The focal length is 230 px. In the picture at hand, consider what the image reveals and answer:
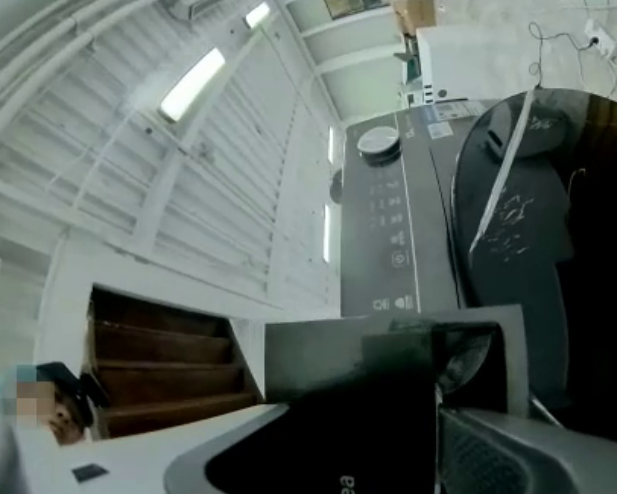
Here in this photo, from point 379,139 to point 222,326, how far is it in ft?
7.386

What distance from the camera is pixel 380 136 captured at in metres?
0.342

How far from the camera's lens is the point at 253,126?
10.780ft

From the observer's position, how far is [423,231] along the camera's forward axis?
0.246 metres

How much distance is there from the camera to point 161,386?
1.193 meters

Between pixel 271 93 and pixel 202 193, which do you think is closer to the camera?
pixel 202 193

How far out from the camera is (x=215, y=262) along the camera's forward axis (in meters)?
2.355

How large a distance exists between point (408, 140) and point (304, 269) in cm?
372.1

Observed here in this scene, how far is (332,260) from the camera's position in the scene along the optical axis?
15.312 ft

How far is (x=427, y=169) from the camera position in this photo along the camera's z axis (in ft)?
0.927

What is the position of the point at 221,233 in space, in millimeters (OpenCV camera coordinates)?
(-932, -161, 2503)

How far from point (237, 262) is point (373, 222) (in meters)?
2.533

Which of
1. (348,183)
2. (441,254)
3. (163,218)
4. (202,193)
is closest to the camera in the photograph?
(441,254)

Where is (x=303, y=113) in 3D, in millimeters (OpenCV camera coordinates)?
(-189, -2768, 4671)

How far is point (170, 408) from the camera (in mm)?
1088

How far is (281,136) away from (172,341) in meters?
3.577

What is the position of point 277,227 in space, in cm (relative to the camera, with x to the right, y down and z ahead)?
(-45.7, -29.2, 347.7)

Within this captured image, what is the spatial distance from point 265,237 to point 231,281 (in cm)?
88.7

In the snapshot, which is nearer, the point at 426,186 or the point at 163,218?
the point at 426,186

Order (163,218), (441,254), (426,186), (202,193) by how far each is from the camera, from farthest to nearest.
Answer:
(202,193), (163,218), (426,186), (441,254)

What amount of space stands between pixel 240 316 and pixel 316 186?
3.513 meters

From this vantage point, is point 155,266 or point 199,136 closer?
point 155,266

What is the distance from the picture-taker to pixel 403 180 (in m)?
0.293
